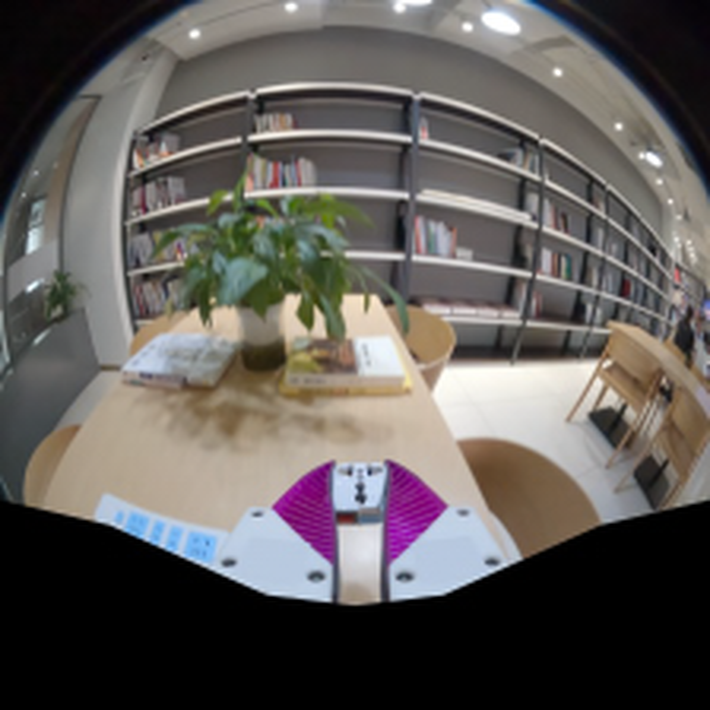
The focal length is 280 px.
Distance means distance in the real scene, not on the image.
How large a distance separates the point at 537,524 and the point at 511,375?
1.968 meters

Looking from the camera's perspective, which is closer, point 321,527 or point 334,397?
point 321,527

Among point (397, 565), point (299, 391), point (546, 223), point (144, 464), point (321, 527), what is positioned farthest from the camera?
point (546, 223)

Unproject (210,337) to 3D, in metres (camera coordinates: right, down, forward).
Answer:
(-0.339, -0.039, 0.586)

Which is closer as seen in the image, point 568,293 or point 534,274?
point 534,274

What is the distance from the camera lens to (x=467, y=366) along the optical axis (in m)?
2.121

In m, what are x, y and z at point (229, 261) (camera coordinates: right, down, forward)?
(-0.190, -0.140, 0.372)

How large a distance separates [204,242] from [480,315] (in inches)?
86.56

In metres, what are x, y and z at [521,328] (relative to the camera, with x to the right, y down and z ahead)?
(1.378, -0.217, 2.007)

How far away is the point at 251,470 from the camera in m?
0.312

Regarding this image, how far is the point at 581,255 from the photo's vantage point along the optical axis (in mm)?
2004

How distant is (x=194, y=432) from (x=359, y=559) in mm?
297

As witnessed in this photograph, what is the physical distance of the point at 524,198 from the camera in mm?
1727

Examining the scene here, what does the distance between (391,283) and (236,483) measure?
1.964 metres

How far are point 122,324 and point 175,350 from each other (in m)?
1.891

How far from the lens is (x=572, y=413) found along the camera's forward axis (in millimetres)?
1424

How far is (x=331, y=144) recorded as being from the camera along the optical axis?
4.977ft

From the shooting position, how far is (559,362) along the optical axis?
2.212 m

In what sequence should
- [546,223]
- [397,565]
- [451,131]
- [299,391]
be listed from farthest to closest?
[546,223]
[451,131]
[299,391]
[397,565]

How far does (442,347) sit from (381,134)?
55.93 inches

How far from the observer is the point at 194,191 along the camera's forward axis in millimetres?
1573

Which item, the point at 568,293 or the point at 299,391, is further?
the point at 568,293

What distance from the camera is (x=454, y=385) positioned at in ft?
6.142
